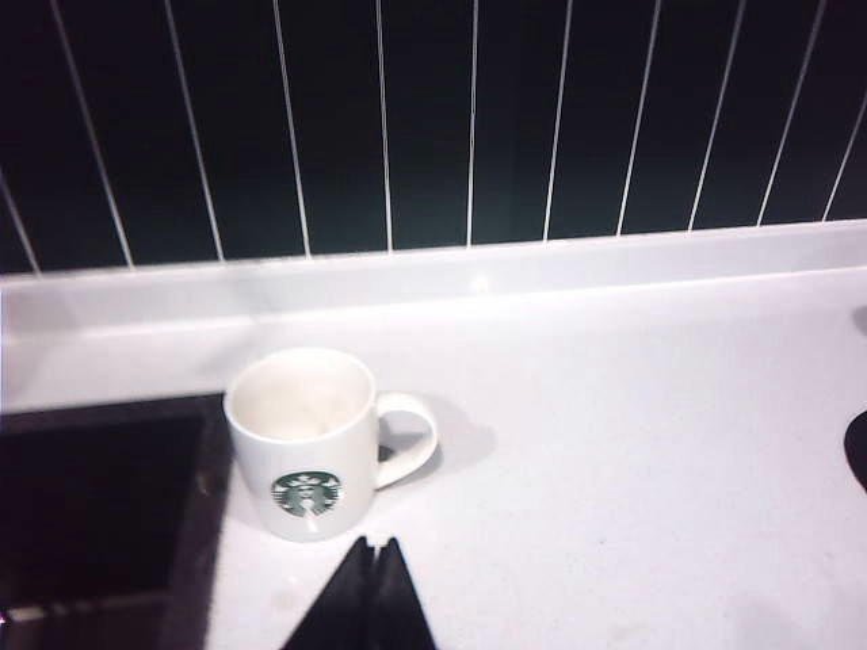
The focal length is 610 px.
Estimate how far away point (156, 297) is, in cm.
56.1
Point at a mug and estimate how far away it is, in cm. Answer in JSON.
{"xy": [309, 442], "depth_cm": 33.1}
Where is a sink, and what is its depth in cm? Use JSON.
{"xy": [95, 503], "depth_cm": 43.4}
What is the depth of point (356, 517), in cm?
39.0
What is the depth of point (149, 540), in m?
0.401
